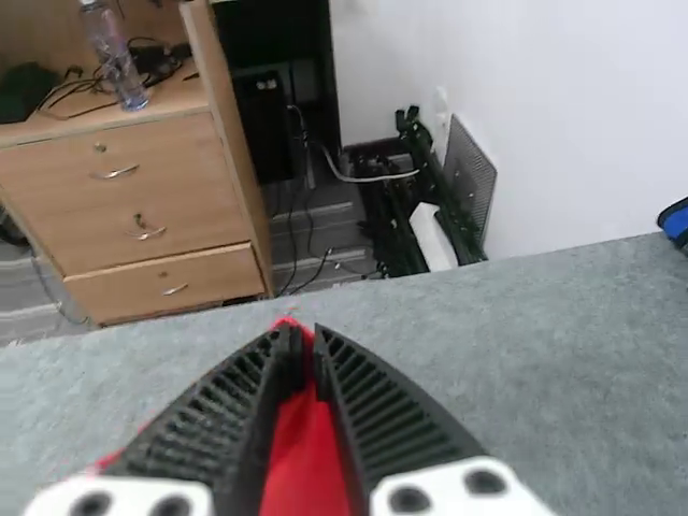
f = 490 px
- Along the viewing direction, how far away is the spot at [73, 151] in metres? Round it.
- ~1.08 metres
- Quick one: depth of the spot at [563, 131] in metres? Round it.
- ~0.78 metres
- How far from the camera would you say the spot at [141, 247] is in metres? Round it.
- ~1.28 metres
- In terms of distance to the camera, which is greater: the spot at [535, 331] or the spot at [90, 266]?
- the spot at [90, 266]
- Is the spot at [543, 455] further away from the camera than the spot at [607, 131]? Reply YES or NO.
- NO
- dist the spot at [141, 247] to the spot at [73, 151] in metres? Round it.
- ~0.30 metres
